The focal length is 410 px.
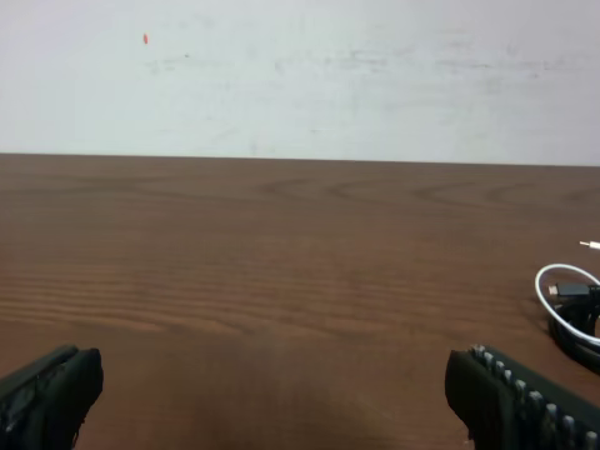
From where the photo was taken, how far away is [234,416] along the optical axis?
0.256 meters

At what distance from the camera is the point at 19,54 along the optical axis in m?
0.537

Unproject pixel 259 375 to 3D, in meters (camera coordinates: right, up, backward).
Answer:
(-0.029, -0.106, -0.284)

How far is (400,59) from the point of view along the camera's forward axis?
55.0 cm

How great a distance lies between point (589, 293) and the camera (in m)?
0.324

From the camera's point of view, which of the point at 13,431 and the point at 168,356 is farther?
the point at 168,356

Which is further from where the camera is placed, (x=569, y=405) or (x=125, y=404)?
(x=125, y=404)

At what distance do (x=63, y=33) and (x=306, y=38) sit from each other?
1.075 feet

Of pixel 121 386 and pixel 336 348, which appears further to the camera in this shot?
pixel 336 348

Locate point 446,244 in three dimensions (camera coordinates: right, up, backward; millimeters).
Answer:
(154, -20, -436)

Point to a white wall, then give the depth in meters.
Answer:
(288, 75), 0.560 meters

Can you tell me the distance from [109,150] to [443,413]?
568 millimetres

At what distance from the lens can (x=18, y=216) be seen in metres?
0.447

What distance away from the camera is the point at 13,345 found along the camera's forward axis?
293 millimetres

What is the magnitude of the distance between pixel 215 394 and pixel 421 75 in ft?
1.590

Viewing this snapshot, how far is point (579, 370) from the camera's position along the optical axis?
0.302 m

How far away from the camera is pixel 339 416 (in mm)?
261

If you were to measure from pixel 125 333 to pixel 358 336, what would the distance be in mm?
182
